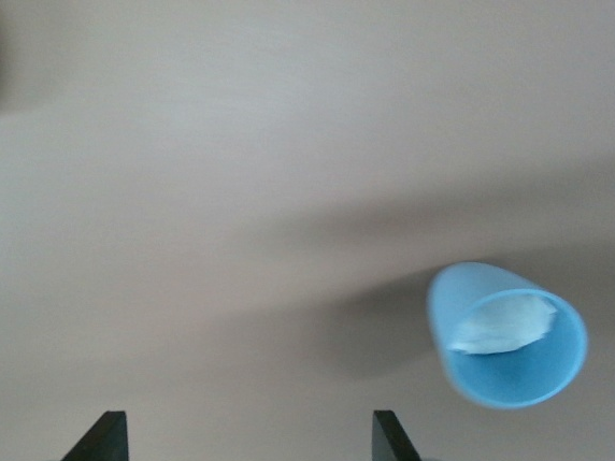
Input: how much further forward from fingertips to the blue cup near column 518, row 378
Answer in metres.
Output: 0.115 metres
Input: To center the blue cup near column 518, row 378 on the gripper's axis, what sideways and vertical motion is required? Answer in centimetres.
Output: right 17.4 centimetres, then down 2.7 centimetres
